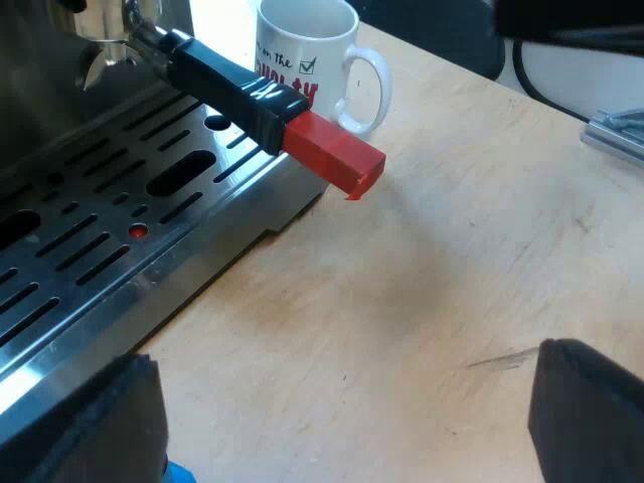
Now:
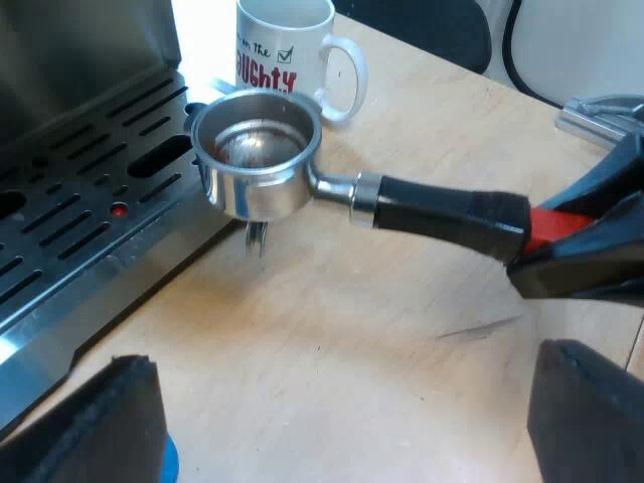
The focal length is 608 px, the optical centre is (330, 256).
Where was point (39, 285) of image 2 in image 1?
[56, 314]
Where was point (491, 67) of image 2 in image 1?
[504, 74]
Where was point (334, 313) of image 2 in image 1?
[360, 339]
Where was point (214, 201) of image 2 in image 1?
moved
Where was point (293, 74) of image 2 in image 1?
[314, 86]
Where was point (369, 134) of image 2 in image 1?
[391, 147]
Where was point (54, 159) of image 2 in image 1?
[70, 176]
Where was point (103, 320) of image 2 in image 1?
[121, 349]
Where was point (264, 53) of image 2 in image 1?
[285, 64]
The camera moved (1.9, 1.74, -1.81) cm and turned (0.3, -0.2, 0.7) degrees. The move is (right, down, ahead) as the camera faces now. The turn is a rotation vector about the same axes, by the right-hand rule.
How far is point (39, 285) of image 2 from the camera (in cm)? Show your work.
Same point in image 1: (56, 314)
Lens distortion: small
Corrected for the turn = (56, 314) rotated by (-0.3, 0.2, -0.7) degrees = (59, 320)
Disparity in y = 320 - 285 = 35 px
Pixels from centre = 320 - 256 = 64 px
Depth = (focal length · move down - pixels from centre · move ahead) / disparity = (608 · 1.74 - 64 · (-1.81)) / 35 = (1057.92 - (-115.84)) / 35 = 1173.76 / 35 = 33.5 cm
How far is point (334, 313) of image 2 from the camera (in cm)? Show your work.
Same point in image 1: (360, 339)
Lens distortion: small
Corrected for the turn = (360, 339) rotated by (-0.3, 0.2, -0.7) degrees = (363, 342)
Disparity in x = 363 - 334 = 29 px
Pixels from centre = 363 - 330 = 33 px
Depth = (focal length · move right - pixels from centre · move ahead) / disparity = (608 · 1.9 - 33 · (-1.81)) / 29 = (1155.2 - (-59.73)) / 29 = 1214.93 / 29 = 41.9 cm
